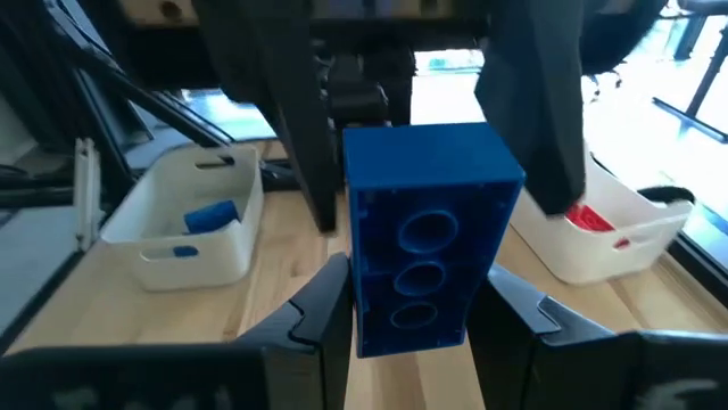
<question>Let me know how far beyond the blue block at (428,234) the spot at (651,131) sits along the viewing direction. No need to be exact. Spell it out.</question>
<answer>two hundred forty-seven centimetres</answer>
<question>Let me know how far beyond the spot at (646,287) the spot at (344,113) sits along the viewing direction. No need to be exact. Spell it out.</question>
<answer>nine centimetres</answer>
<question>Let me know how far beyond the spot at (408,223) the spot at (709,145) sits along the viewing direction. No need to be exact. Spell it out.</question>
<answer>two hundred twenty-six centimetres</answer>
